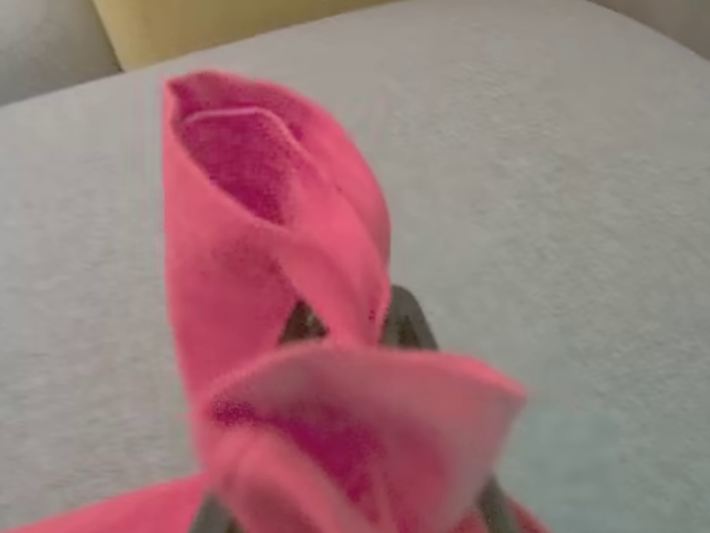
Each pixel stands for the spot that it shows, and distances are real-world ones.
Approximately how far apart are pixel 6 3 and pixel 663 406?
555 mm

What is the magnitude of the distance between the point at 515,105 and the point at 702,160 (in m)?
0.082

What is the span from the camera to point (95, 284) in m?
0.248

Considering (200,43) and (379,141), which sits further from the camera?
(200,43)

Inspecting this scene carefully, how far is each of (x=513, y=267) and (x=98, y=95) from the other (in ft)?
0.785

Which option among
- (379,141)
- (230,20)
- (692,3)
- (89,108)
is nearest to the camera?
(379,141)

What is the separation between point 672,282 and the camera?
235mm

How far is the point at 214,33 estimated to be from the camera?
492mm

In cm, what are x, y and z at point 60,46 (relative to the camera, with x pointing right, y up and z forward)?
(-23.0, 17.2, 53.5)

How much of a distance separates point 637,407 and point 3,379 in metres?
0.194

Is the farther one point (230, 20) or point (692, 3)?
point (230, 20)

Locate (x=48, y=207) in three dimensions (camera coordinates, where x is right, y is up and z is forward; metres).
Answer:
(-0.126, 0.024, 0.283)

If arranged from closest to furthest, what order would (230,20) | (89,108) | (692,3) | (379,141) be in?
(379,141)
(89,108)
(692,3)
(230,20)

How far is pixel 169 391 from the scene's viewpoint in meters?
0.213

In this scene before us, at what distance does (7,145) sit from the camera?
330 mm

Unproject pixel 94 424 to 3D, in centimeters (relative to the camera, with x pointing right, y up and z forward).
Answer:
(-7.8, -4.7, 20.7)

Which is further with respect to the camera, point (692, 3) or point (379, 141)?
point (692, 3)

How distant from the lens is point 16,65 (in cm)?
51.2

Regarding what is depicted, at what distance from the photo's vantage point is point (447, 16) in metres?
0.407

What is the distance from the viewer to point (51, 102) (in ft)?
1.191

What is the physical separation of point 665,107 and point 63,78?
0.432 metres

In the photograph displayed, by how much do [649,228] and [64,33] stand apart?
47.4cm

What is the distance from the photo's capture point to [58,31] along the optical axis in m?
0.539
